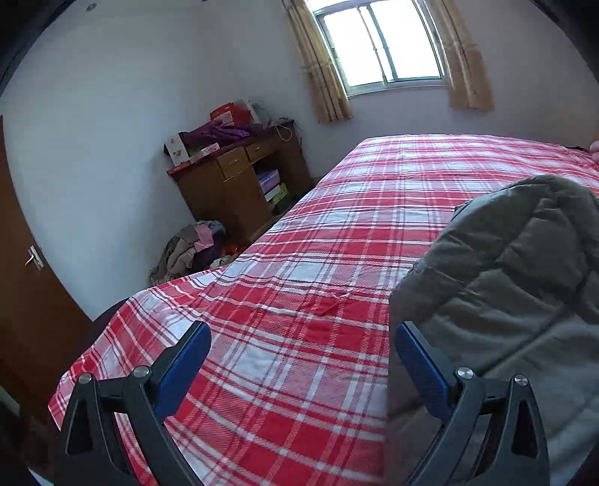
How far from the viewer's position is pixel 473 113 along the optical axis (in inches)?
47.14

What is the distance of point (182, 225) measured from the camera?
168.3cm

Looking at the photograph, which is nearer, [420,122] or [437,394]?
[437,394]

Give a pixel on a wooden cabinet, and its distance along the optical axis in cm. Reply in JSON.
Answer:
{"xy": [240, 187], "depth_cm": 149.9}

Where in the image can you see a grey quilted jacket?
(517, 284)

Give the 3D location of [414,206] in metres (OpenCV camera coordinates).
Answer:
(0.227, -0.103, 0.420)

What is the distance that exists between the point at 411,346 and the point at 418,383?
1.8 cm

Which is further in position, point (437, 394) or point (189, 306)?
point (189, 306)

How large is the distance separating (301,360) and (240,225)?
4.728ft

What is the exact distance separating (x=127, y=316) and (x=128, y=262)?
1240 millimetres

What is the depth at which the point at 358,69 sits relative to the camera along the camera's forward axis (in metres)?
1.498

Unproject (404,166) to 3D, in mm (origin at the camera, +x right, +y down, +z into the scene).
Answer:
(320, -282, 628)

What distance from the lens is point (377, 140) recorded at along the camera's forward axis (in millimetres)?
1034

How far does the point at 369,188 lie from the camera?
0.546 metres

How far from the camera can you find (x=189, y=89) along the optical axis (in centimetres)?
149.4

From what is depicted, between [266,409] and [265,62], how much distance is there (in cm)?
254.3

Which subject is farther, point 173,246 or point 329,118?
point 329,118

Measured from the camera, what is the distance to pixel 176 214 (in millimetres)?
1628

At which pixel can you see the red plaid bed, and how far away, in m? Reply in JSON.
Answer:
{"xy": [318, 262], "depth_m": 0.367}

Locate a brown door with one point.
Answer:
(23, 284)

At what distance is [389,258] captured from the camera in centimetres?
32.5
